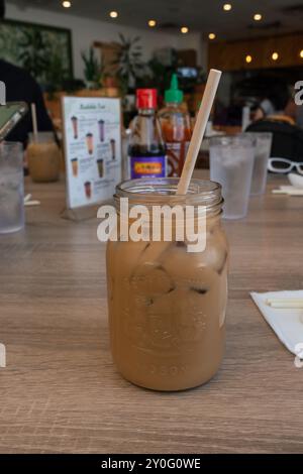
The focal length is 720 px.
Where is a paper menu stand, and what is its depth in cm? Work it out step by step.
Pixel: (91, 153)
Edge pixels: (87, 218), (94, 98)
Size in pixels = sqrt((94 - 87)**2 + (218 - 98)**2) = 120 px
Actual size ~ 16.4 cm
Depth = focal length * actual size / size in pixels = 720 * 16.4 / 120 = 98.4 cm
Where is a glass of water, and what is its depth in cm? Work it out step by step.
Pixel: (233, 171)
Edge pixels: (230, 136), (236, 218)
Size in pixels = sqrt((236 - 230)**2 + (218 - 136)**2) = 82 px
Actual size ~ 11.0 cm
Depth = focal length * actual size / size in pixels = 720 * 11.0 / 82 = 96.6 cm
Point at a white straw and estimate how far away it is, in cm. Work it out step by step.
Pixel: (199, 130)
Edge pixels: (181, 194), (216, 71)
Size in pixels = sqrt((216 - 181)**2 + (194 - 71)**2) = 128 px
Actual size ~ 10.2 cm
Depth = focal length * actual size / size in pixels = 720 * 10.2 / 128 = 57.4 cm
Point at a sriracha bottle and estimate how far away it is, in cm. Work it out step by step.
Pixel: (175, 128)
Edge pixels: (173, 75), (177, 175)
Size in pixels = sqrt((177 - 173)**2 + (175 - 75)**2) = 100 px
Actual size ~ 14.9 cm
Depth = focal length * actual size / size in pixels = 720 * 14.9 / 100 = 107.3 cm
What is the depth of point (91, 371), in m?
0.610
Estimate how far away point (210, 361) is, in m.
0.593
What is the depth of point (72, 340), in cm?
64.5
